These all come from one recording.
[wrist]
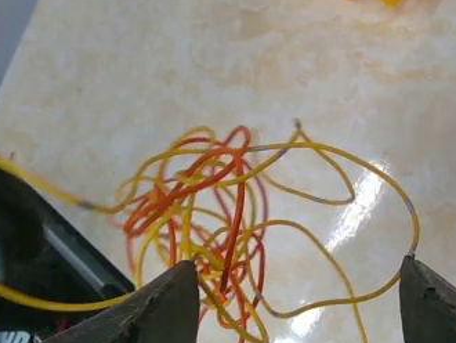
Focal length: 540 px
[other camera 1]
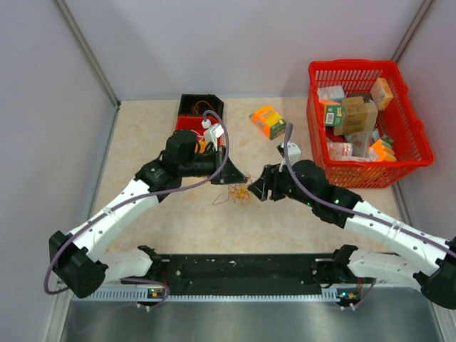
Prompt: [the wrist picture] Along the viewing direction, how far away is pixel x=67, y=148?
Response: 582 millimeters

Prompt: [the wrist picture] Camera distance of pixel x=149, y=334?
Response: 101 millimeters

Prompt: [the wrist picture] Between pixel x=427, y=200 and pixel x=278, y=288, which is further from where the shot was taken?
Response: pixel x=278, y=288

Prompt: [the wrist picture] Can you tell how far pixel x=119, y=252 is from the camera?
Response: 500 millimeters

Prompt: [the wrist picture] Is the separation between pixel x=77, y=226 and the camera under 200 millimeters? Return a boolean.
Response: false

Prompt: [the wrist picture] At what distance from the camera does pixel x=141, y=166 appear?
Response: 503 millimeters

